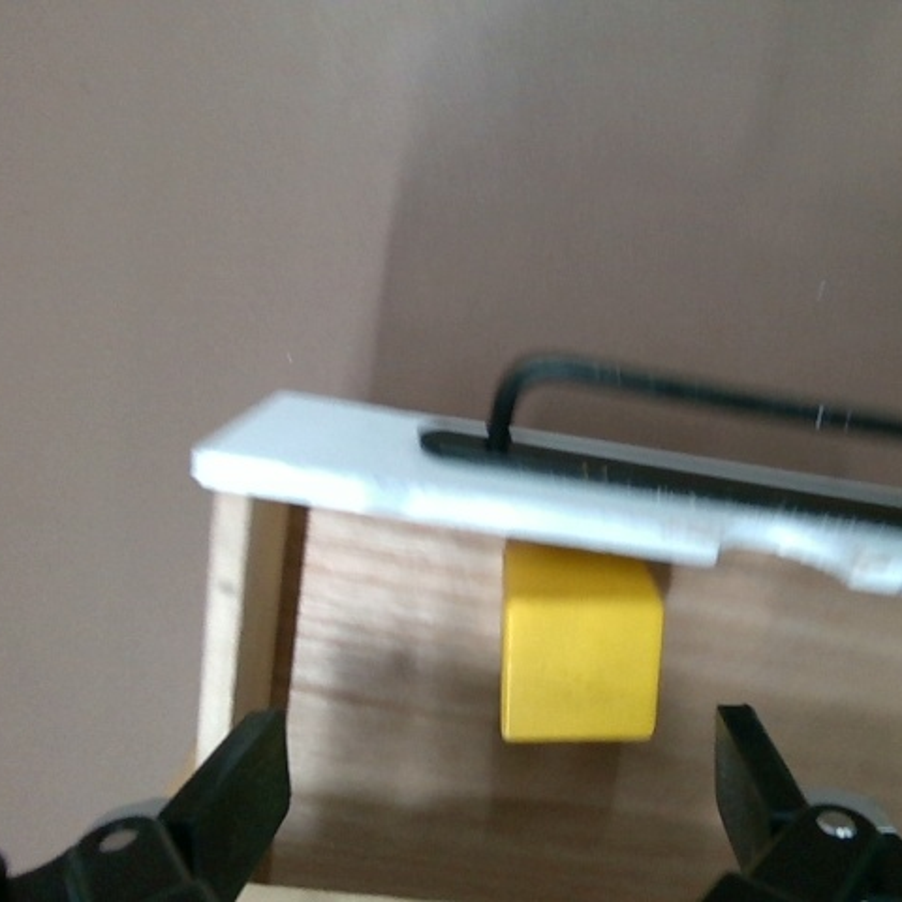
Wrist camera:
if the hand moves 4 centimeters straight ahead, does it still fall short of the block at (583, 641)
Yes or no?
yes
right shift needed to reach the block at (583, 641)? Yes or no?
yes
